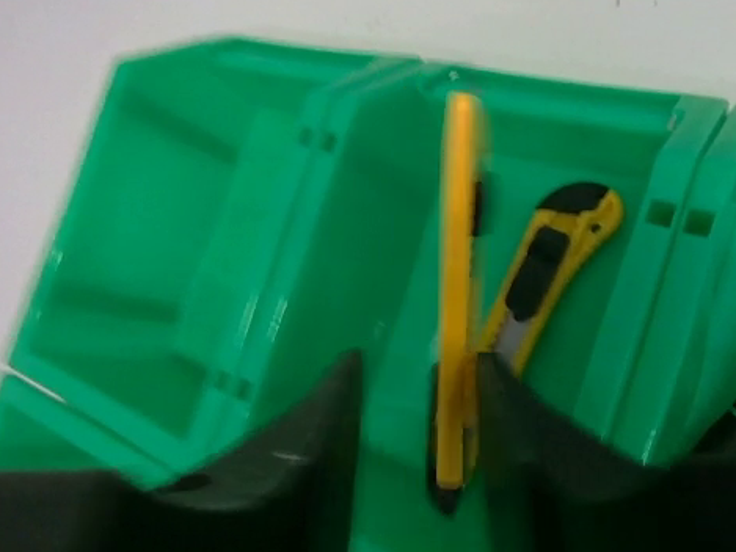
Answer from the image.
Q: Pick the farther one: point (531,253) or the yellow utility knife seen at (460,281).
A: Point (531,253).
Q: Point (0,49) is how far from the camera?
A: 47.0cm.
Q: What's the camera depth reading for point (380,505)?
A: 21.1cm.
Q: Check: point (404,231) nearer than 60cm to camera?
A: Yep.
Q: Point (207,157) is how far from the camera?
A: 31.7cm.
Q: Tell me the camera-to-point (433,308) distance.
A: 26.4cm.
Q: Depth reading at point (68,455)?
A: 29.8cm.
